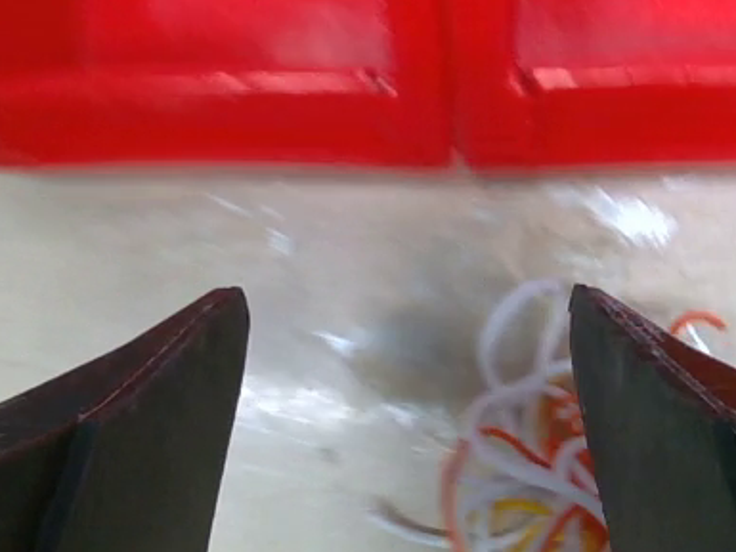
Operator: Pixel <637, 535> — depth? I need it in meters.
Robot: 0.107 m
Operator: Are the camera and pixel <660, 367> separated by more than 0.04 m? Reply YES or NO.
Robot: YES
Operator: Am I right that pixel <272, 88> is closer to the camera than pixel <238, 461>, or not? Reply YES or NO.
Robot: YES
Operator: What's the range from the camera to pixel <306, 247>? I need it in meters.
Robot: 0.203 m
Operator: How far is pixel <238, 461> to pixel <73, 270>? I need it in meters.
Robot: 0.071 m
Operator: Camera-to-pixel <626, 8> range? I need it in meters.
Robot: 0.179 m
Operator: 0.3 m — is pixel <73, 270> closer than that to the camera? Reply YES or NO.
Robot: YES
